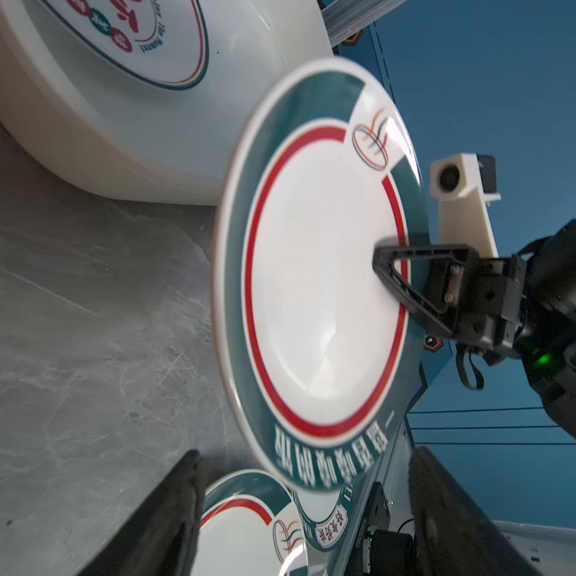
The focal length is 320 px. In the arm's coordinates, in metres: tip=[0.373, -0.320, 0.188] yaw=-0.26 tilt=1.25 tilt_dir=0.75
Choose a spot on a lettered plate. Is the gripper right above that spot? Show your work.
Lettered plate: pixel (317, 341)
Where the gripper would land: (31, 466)
Error right in the picture ≈ 0.061 m
Error up in the picture ≈ 0.056 m
Picture right, in the arm's axes = (cos(yaw), sin(yaw)) = (cos(-0.26), sin(-0.26)) = (0.966, -0.257)
Picture up, in the arm's axes = (-sin(yaw), cos(yaw)) = (0.257, 0.966)
Move = error right · picture right + error up · picture up = 0.061 · (0.966, -0.257) + 0.056 · (0.257, 0.966) = (0.073, 0.038) m
Goal = tip + move = (0.373, -0.320) + (0.073, 0.038) = (0.446, -0.282) m
Distance to move = √(0.073² + 0.038²) = 0.082 m
Lined up (within 0.02 m)? 0.082 ≥ 0.02, so no
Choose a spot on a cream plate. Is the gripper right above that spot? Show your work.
Cream plate: pixel (250, 541)
Where the gripper would land: (31, 466)
Error right in the picture ≈ 0.185 m
Error up in the picture ≈ -0.058 m
Picture right, in the arm's axes = (cos(yaw), sin(yaw)) = (cos(-0.26), sin(-0.26)) = (0.966, -0.257)
Picture up, in the arm's axes = (-sin(yaw), cos(yaw)) = (0.257, 0.966)
Move = error right · picture right + error up · picture up = 0.185 · (0.966, -0.257) + (-0.058) · (0.257, 0.966) = (0.164, -0.104) m
Goal = tip + move = (0.373, -0.320) + (0.164, -0.104) = (0.537, -0.424) m
Distance to move = √(0.164² + (-0.104)²) = 0.194 m
Lined up (within 0.02 m)? 0.194 ≥ 0.02, so no
